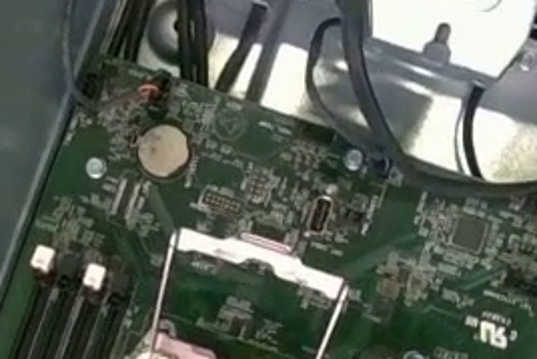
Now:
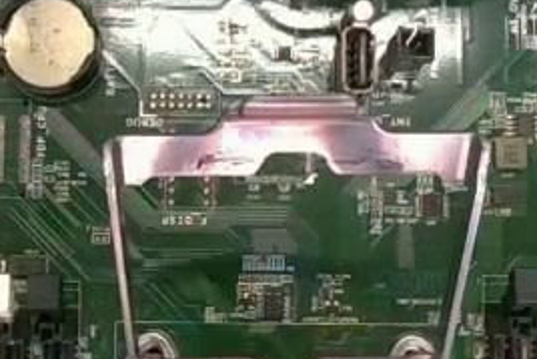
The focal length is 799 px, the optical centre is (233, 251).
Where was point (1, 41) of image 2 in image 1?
[138, 142]
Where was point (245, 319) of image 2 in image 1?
[218, 330]
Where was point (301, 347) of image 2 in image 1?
[241, 353]
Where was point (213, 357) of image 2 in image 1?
[193, 343]
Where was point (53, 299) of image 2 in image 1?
[123, 287]
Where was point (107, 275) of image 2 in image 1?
[153, 282]
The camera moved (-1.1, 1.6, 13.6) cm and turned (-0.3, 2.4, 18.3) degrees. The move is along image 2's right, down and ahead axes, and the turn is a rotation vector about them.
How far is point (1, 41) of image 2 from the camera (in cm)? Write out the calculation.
Match in image 1: (138, 142)
Lens distortion: small
With the camera's turn undone = (138, 142) rotated by (0.3, -2.4, -18.3) degrees = (74, 178)
Shift in y = 178 - 41 = 137 px
Pixels from centre = 178 - 251 = -73 px
Depth = (focal length * move down - pixels from centre * move ahead) / shift = (799 * 1.6 - (-73) * 13.6) / 137 = (1278.4 - (-992.8)) / 137 = 2271.2 / 137 = 16.6 cm
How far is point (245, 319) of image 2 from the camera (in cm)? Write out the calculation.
Match in image 1: (218, 330)
Lens distortion: small
With the camera's turn undone = (218, 330) rotated by (0.3, -2.4, -18.3) degrees = (210, 332)
Shift in x = 210 - 245 = -35 px
Pixels from centre = 210 - 233 = -23 px
Depth = (focal length * move right - pixels from centre * move ahead) / shift = (799 * (-1.1) - (-23) * 13.6) / (-35) = (-878.9 - (-312.8)) / (-35) = -566.1 / (-35) = 16.2 cm
